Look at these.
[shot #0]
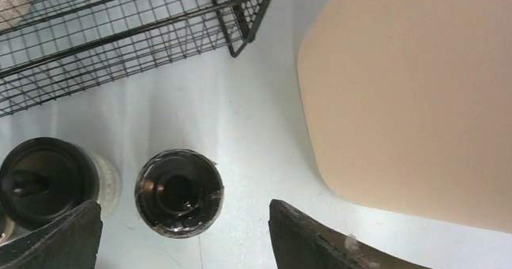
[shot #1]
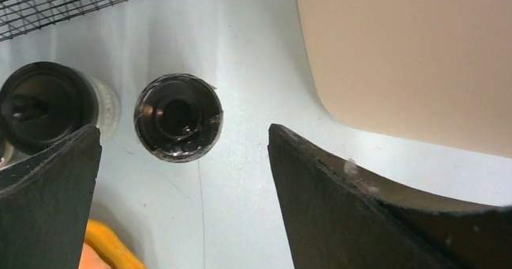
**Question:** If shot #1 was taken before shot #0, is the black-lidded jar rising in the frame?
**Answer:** No

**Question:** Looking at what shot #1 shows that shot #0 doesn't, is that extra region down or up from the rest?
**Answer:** Down

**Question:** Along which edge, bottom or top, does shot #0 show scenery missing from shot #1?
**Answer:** Top

